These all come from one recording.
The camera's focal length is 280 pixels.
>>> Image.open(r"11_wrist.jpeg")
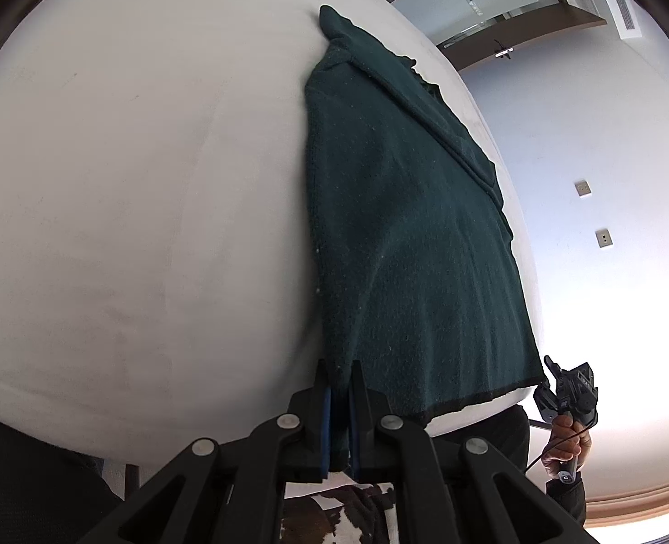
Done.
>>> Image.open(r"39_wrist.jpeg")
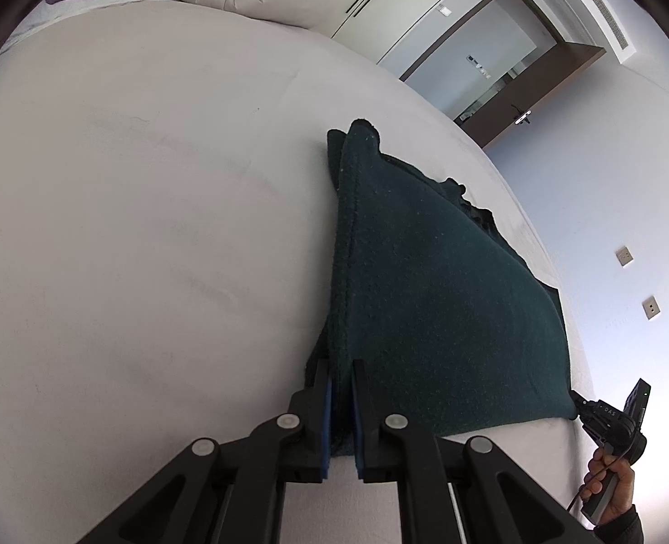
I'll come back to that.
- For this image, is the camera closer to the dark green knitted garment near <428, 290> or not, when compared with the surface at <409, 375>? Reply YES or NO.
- NO.
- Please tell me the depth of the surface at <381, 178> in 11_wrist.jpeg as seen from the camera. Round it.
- ~7 inches.
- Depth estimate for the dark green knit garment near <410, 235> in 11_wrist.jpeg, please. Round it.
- ~8 inches.
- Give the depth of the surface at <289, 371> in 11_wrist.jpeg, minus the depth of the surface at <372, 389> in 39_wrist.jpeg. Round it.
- 1 inch.
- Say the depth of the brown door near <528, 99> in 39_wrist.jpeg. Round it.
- ~59 inches.
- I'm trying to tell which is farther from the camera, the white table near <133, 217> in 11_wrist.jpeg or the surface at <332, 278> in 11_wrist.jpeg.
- The surface at <332, 278> in 11_wrist.jpeg.
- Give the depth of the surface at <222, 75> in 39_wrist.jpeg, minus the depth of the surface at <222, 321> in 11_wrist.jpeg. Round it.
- 5 inches.
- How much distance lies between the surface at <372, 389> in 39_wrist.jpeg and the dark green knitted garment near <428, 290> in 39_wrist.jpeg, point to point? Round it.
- ~4 inches.
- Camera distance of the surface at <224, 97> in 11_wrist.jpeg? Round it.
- ~5 inches.
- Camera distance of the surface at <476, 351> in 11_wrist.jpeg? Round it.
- ~9 inches.
